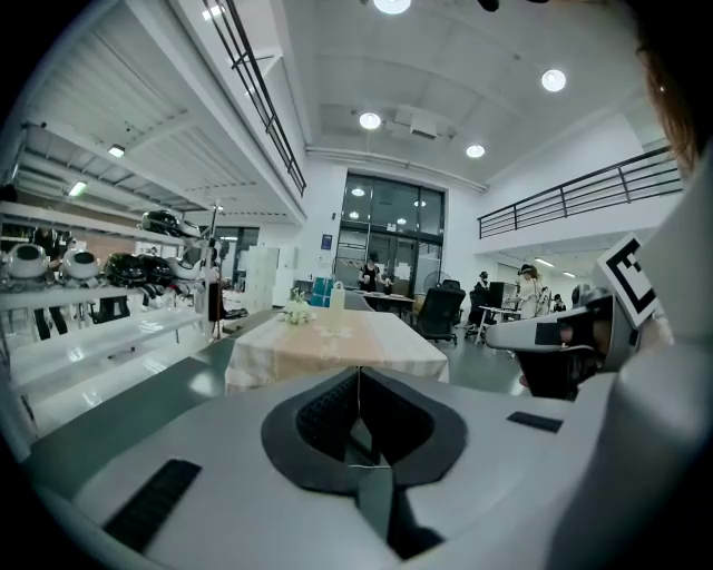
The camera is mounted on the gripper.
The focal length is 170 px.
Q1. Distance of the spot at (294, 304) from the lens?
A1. 756 mm or so.

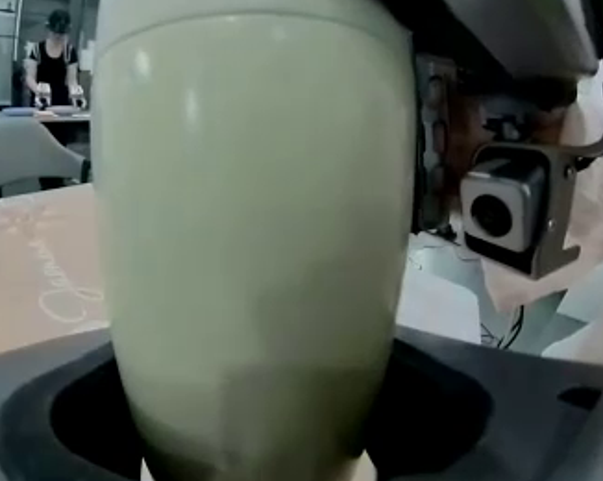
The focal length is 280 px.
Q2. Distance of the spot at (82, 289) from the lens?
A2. 247 mm or so.

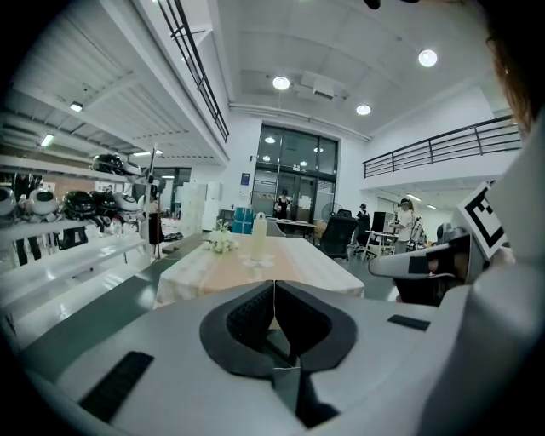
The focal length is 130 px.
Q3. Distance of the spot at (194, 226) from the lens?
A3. 4054 mm or so.

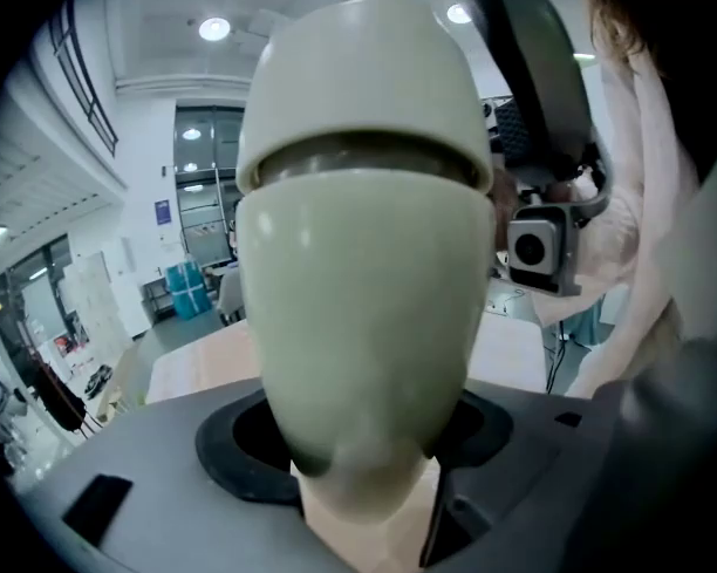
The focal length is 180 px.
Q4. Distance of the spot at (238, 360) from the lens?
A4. 328 mm or so.

